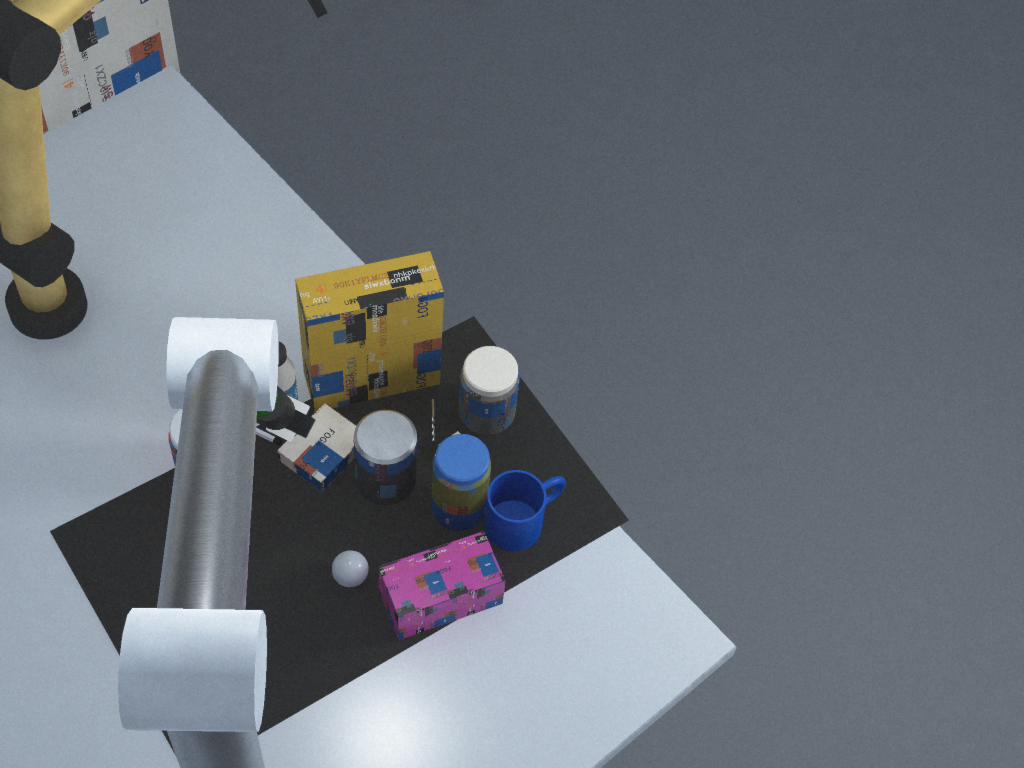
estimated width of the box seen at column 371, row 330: 17 centimeters
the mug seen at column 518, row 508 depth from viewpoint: 193 centimeters
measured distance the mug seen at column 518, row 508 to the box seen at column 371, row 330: 28 centimeters
